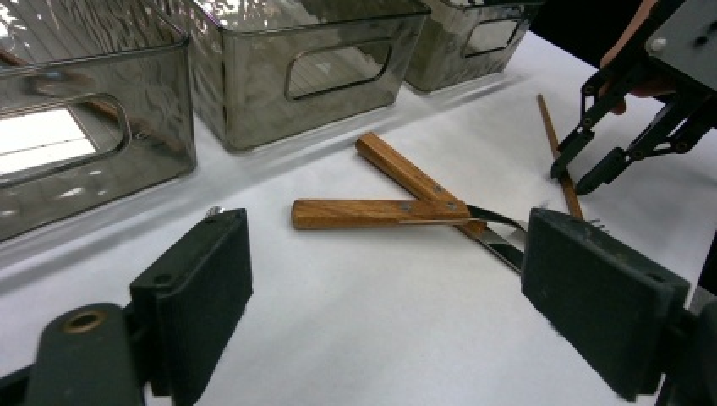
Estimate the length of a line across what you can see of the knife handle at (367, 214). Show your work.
Real span ≈ 10.0 cm
Edges: (291, 214), (469, 214)
Apparent span = 469 - 291 = 178 px
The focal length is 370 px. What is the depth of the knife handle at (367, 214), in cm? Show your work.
Distance = focal length * real span / apparent span = 370 * 10.0 / 178 = 20.8 cm
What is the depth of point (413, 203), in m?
0.208
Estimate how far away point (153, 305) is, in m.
0.062
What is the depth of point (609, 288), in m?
0.070
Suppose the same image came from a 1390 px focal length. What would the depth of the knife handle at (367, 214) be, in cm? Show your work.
Distance = focal length * real span / apparent span = 1390 * 10.0 / 178 = 78.1 cm
